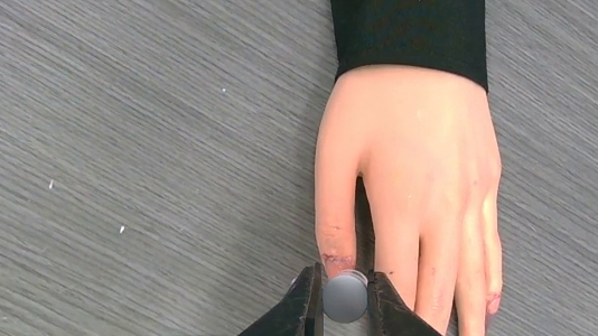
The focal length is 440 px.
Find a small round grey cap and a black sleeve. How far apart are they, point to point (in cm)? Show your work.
Small round grey cap: at (345, 296), depth ≈ 14.0 cm
Black sleeve: at (410, 20), depth ≈ 17.4 cm
Gap across the image ≈ 10.8 cm
Depth gap = 17.4 - 14.0 = 3.4 cm
Distance = √(gap across the image² + depth gap²) = √(10.8² + 3.4²) = 11.3 cm
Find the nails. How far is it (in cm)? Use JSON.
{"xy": [334, 262], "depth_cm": 18.4}
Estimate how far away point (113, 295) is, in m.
0.19
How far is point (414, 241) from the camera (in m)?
0.18
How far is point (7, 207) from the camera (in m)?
0.18
